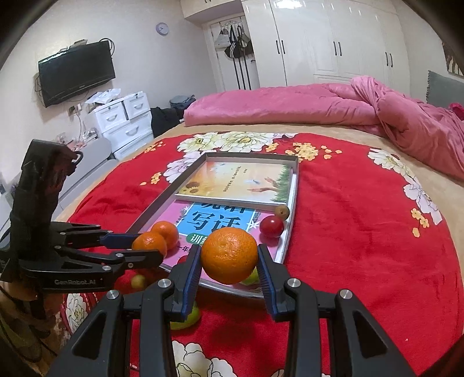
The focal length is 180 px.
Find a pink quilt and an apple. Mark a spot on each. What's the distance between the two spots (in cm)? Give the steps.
Pink quilt: pixel (326, 101), depth ≈ 56.4 cm
Apple: pixel (271, 225), depth ≈ 22.2 cm
Offset in the image plane ≈ 56.2 cm
Depth offset = 56.4 − 22.2 = 34.2 cm
Distance = √(offset in the image plane² + depth offset²) = √(56.2² + 34.2²) = 65.8 cm
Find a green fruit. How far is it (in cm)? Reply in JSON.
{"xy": [176, 326], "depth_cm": 14.6}
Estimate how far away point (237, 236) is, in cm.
10.8
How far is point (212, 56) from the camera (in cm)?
256.4
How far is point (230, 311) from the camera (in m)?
0.167
